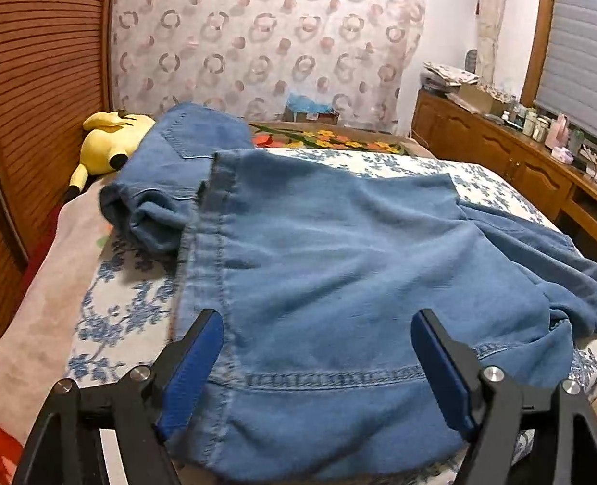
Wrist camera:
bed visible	Yes.
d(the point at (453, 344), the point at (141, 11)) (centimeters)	218.7
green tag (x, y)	Not in view.
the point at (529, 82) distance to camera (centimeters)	127.9
